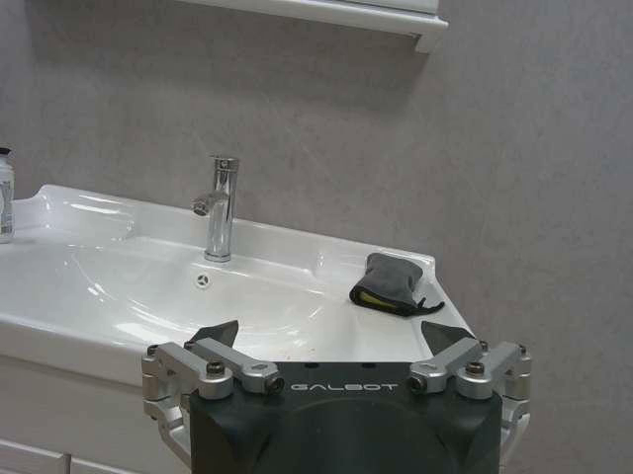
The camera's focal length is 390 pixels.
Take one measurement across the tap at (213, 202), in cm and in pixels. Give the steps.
True size ~ 19.1 cm
Opposite edges: (208, 259), (218, 156)
Apparent size = sqrt((218 - 208)**2 + (259 - 156)**2) = 103 px
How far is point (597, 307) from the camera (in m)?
0.73
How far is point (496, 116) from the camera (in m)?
0.69
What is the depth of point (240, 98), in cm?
73.2
